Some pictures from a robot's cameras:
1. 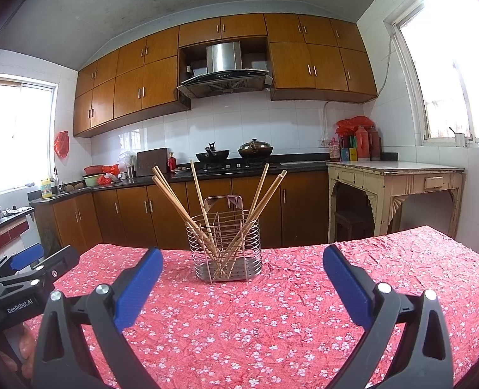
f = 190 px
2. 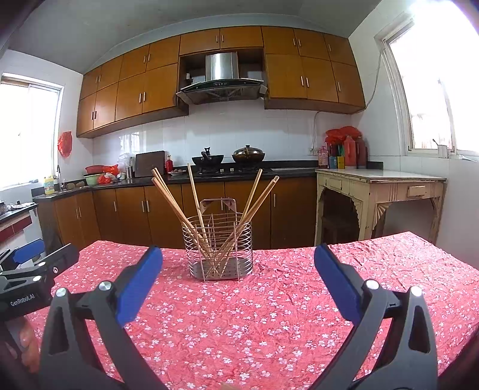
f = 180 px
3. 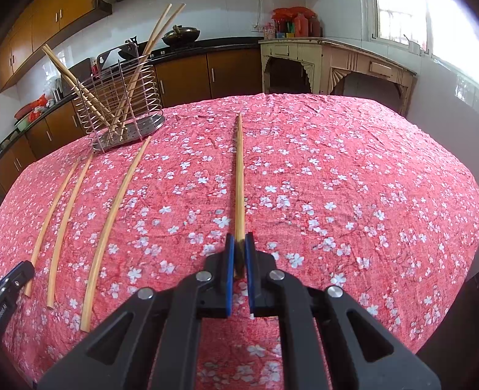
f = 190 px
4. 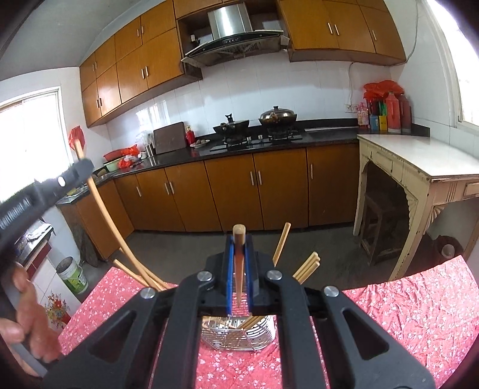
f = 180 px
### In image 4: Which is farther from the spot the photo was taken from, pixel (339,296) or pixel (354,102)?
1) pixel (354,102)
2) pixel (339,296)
1

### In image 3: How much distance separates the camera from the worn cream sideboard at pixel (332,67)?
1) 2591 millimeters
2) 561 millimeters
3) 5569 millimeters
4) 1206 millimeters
2

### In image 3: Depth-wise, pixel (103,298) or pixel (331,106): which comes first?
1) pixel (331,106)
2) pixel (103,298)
2

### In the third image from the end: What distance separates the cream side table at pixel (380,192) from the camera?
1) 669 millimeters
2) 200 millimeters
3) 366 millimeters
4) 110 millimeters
1

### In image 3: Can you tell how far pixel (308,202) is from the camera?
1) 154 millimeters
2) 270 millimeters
1

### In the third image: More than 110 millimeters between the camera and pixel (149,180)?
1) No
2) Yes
2

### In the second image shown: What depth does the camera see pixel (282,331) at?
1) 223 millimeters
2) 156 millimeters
1

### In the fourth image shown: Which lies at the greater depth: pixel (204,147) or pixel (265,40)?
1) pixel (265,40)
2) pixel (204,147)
2

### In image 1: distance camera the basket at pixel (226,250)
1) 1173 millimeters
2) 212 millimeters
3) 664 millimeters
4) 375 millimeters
4

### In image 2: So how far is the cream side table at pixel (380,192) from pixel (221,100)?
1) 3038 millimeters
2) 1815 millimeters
2

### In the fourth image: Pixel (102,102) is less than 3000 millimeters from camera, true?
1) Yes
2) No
1

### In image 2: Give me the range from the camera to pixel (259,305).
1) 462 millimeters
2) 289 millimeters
2

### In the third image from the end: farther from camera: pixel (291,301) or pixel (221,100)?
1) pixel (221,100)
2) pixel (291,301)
1

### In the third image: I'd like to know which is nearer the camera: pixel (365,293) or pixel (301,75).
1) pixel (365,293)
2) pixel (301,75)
1

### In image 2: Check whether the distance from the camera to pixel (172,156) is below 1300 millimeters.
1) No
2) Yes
1

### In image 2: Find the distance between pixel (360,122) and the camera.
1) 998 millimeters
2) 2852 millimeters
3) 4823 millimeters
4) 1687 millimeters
4

